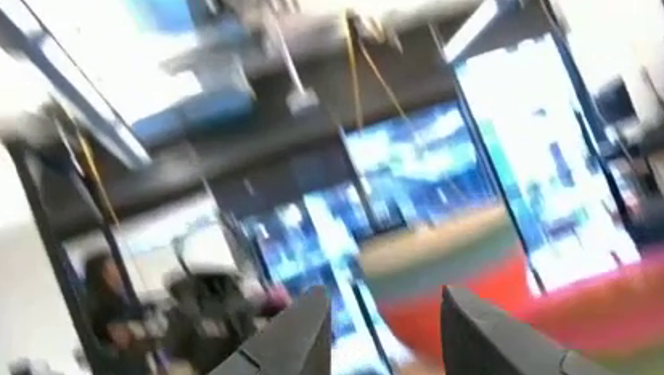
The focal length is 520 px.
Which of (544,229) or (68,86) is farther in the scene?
(544,229)

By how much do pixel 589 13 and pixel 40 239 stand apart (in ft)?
14.819

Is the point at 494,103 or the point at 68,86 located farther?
the point at 494,103

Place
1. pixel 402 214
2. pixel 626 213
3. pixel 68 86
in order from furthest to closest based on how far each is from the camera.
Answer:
1. pixel 402 214
2. pixel 626 213
3. pixel 68 86

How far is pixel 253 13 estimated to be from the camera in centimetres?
409.3

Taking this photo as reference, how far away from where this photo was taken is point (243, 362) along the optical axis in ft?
0.233

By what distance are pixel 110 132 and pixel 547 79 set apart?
11.696ft

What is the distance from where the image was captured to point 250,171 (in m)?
4.662

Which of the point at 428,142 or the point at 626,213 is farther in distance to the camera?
the point at 428,142

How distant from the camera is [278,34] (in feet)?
14.497

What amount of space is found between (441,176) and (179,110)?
2.401m

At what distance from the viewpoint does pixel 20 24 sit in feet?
9.246

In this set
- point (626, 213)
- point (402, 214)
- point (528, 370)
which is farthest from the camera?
point (402, 214)

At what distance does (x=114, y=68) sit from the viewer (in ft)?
12.920

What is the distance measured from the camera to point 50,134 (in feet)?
13.733

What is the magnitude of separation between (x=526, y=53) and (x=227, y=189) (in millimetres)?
2845

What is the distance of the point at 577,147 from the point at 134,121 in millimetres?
3796

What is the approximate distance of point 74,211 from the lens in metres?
4.005

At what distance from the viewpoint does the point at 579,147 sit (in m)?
4.314

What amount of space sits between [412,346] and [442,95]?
4343mm

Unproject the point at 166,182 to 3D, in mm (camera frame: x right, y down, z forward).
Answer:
(-1459, -35, 4692)

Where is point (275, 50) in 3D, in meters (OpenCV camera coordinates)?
(-0.478, -1.165, 4.615)

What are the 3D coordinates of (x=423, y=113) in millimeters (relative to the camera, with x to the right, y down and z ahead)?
(804, -638, 4608)
